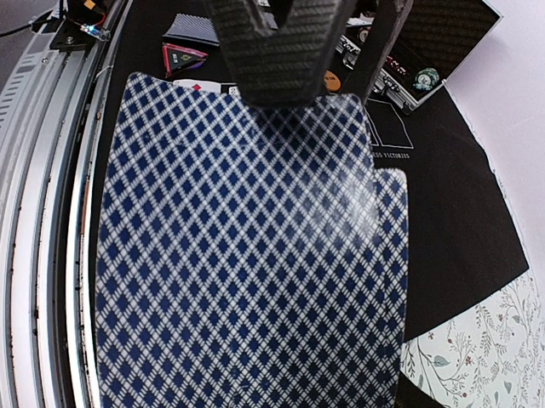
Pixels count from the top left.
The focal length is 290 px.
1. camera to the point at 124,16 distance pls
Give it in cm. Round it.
Roughly 37 cm.
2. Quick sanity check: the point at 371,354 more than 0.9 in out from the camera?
Yes.
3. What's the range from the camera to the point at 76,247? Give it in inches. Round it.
Roughly 9 in.
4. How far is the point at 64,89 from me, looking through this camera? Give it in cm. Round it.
Roughly 28 cm.
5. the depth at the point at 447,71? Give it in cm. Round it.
Roughly 51 cm.
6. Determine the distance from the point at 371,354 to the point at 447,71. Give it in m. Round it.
Roughly 0.66 m.
